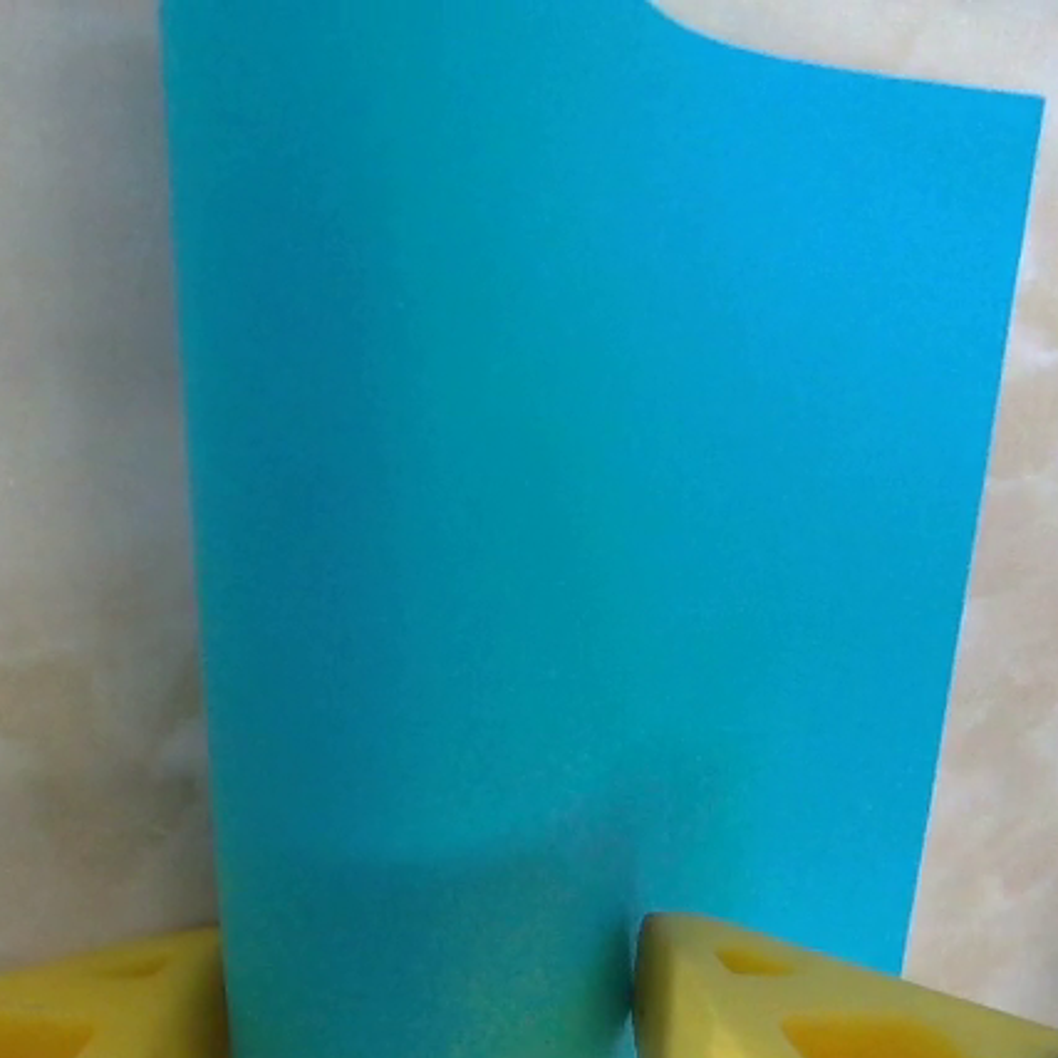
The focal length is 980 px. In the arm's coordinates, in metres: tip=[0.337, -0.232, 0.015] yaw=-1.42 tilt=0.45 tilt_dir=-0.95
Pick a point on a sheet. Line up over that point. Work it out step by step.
Sheet: at (595, 496)
Spot straight below the gripper: (438, 958)
Error right in the picture ≈ 0.012 m
Error up in the picture ≈ 0.045 m
Picture right, in the arm's axes = (cos(yaw), sin(yaw)) = (cos(-1.42), sin(-1.42)) = (0.150, -0.989)
Picture up, in the arm's axes = (-sin(yaw), cos(yaw)) = (0.989, 0.150)
Move = error right × picture right + error up × picture up = 0.012 × (0.150, -0.989) + 0.045 × (0.989, 0.150) = (0.046, -0.005) m
Target = tip + move = (0.337, -0.232) + (0.046, -0.005) = (0.383, -0.237) m
Distance to move = √(0.046² + (-0.005)²) = 0.046 m
Lined up before the move (within 0.02 m)? 0.046 ≥ 0.02, so no
